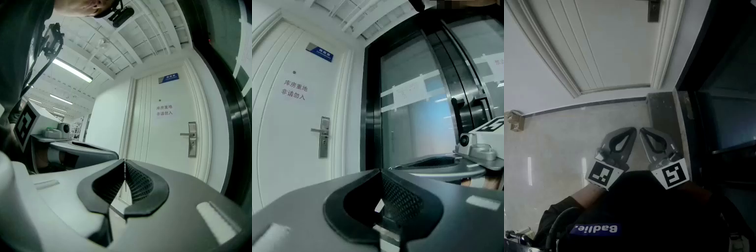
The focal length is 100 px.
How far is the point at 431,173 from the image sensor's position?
0.281 ft

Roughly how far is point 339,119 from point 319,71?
489mm

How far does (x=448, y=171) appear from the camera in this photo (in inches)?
3.27

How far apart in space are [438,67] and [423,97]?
0.937 ft

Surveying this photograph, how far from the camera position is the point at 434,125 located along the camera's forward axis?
2.219 feet

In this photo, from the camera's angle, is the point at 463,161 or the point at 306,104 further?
the point at 306,104

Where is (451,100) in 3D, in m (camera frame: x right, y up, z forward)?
(0.508, 0.177, 0.574)

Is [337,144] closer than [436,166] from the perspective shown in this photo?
No

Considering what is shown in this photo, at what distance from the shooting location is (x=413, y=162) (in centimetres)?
12.8

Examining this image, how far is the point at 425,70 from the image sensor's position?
0.777 m

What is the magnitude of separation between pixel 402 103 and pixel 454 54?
649 mm

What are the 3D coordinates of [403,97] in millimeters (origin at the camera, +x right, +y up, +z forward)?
(244, 275, 889)

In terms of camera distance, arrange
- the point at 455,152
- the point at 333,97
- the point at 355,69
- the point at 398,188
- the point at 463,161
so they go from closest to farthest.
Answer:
1. the point at 398,188
2. the point at 463,161
3. the point at 455,152
4. the point at 333,97
5. the point at 355,69

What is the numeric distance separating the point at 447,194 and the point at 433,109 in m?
0.780

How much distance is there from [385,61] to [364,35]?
760 millimetres

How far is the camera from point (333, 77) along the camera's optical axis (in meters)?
0.862

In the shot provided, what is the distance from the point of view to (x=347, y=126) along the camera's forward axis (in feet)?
2.905

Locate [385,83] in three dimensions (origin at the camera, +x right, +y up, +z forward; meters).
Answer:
(0.086, 0.495, 1.077)

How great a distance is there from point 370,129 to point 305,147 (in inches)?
24.19

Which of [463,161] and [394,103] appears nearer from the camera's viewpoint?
[463,161]

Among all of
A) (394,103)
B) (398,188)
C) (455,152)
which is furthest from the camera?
(394,103)

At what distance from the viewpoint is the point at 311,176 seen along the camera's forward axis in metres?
0.604

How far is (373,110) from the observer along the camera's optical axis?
1089 millimetres
